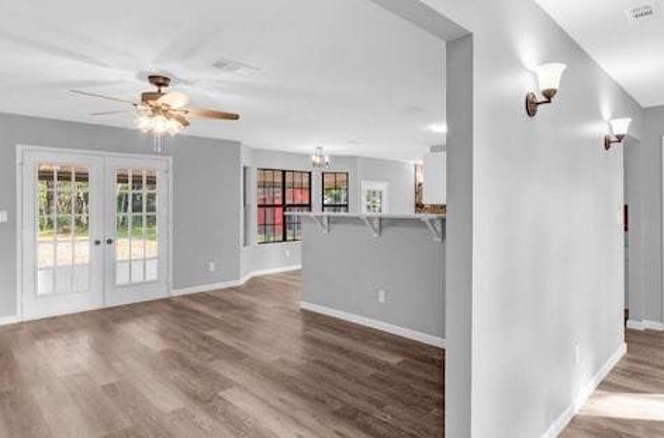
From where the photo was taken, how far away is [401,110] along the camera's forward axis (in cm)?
480

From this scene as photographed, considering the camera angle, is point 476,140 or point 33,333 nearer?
point 476,140

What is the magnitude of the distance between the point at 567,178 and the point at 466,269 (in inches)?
50.3

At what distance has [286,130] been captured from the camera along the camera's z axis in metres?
6.19

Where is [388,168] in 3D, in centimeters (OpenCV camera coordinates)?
(145, -127, 1051)

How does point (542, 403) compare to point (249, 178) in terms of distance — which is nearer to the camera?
point (542, 403)

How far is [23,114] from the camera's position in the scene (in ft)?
17.7

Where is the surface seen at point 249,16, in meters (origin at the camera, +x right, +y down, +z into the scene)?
(-0.46, -1.16, 2.46)

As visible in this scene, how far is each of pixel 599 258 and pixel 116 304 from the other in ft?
19.4

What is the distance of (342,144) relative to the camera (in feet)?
25.0

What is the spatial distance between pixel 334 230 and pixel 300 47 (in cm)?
267

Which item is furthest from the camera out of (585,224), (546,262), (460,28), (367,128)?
(367,128)

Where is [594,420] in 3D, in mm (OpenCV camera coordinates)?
(1690, 1291, 2633)

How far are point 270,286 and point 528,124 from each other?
5820mm

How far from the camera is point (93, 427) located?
285 cm

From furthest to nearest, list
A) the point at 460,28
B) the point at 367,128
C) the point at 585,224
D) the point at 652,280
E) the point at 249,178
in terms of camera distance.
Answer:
1. the point at 249,178
2. the point at 367,128
3. the point at 652,280
4. the point at 585,224
5. the point at 460,28

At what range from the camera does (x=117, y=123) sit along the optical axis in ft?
19.2

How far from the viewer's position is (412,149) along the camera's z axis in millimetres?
8475

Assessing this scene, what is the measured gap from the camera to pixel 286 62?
3229mm

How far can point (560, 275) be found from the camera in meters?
2.47

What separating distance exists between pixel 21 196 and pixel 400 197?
768 centimetres

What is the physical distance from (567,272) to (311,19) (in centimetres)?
220

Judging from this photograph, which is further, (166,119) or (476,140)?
(166,119)
